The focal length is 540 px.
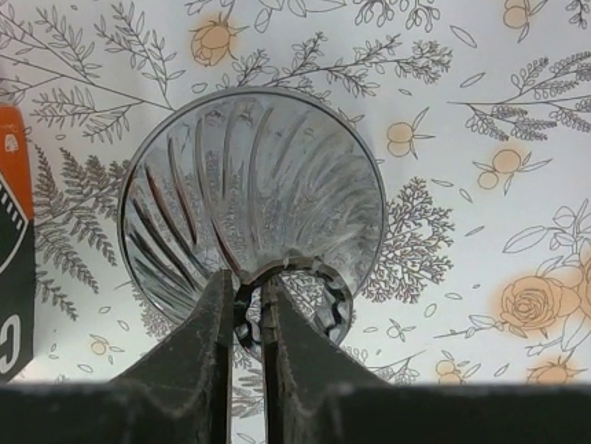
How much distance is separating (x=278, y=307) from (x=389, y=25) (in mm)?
162

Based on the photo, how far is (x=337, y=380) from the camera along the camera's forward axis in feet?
0.258

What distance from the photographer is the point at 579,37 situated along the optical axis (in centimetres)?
23.1

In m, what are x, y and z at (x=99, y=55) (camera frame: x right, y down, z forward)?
(-0.090, -0.076, 0.240)

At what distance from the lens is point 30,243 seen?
25.6cm

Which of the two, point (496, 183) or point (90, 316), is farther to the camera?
point (90, 316)

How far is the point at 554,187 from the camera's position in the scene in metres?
0.244

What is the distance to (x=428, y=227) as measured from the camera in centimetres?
25.0

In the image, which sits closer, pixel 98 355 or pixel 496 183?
pixel 496 183

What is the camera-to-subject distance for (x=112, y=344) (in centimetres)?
26.9

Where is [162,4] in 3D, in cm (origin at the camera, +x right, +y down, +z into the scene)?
(-5.9, -9.7, 23.5)

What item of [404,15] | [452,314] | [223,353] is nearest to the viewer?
[223,353]

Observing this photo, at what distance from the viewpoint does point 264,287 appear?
0.133m

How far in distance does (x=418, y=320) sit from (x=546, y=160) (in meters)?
0.091

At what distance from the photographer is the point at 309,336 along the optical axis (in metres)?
0.099

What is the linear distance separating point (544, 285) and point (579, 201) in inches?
1.58

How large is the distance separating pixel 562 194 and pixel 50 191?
0.778 ft

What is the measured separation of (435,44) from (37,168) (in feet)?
0.630

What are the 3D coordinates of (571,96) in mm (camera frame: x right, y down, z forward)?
(116, -53, 236)

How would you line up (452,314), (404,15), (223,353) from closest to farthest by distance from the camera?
(223,353), (404,15), (452,314)

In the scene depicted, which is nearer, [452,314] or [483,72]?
[483,72]

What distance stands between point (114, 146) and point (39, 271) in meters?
0.077

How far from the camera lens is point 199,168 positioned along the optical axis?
0.195m
